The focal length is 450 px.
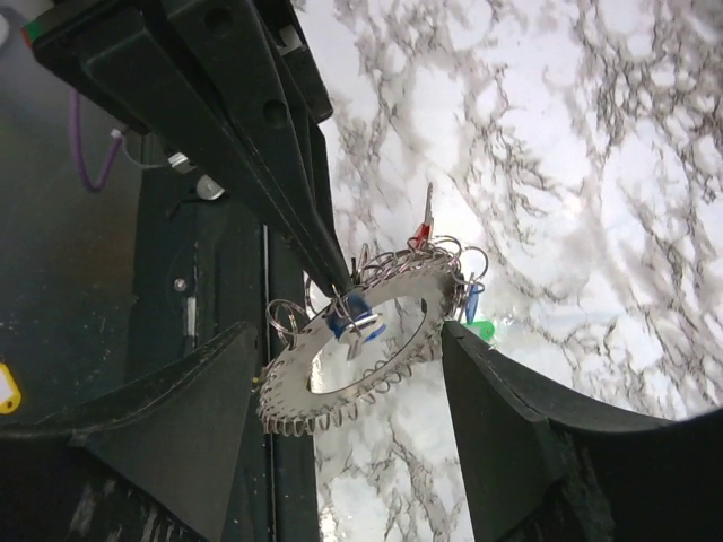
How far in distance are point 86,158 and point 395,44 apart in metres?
0.356

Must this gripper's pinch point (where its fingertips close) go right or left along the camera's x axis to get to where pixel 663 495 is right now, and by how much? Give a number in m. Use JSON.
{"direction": "right", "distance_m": 0.036}

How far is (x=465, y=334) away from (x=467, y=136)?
1.112ft

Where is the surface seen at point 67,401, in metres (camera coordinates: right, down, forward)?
(-0.257, 0.111, 0.379)

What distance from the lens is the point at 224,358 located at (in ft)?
0.378

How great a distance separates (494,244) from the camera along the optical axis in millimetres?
382

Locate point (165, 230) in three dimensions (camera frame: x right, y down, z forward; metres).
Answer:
(-0.192, -0.041, 0.427)

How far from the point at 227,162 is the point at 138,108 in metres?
0.031

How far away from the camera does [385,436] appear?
33.9cm

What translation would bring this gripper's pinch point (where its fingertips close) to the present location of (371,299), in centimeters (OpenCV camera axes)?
(0.9, -0.8, 5.5)

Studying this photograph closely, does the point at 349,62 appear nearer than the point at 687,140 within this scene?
No

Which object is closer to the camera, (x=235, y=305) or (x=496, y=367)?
(x=496, y=367)

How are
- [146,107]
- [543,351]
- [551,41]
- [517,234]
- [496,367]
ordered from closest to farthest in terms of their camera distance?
[496,367] → [146,107] → [543,351] → [517,234] → [551,41]

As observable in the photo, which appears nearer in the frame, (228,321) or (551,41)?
(228,321)

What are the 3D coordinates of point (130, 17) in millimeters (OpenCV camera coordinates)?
(-62, -68, 117)

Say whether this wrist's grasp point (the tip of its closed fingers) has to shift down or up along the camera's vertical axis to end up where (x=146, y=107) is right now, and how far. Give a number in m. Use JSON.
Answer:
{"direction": "up", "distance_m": 0.069}

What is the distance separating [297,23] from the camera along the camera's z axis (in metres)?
0.168

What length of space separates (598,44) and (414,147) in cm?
21.8

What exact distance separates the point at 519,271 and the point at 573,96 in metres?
0.192

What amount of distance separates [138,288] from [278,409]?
24.6 cm

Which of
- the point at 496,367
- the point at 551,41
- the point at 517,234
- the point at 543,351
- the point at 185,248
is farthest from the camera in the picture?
the point at 551,41

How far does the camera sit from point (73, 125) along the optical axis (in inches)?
19.28

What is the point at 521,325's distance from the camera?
1.165 ft

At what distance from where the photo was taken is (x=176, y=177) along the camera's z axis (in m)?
0.447

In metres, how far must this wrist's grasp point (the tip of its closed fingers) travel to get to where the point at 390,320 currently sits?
0.223

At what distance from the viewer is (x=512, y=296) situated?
36.4 centimetres

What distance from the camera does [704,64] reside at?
1.373ft
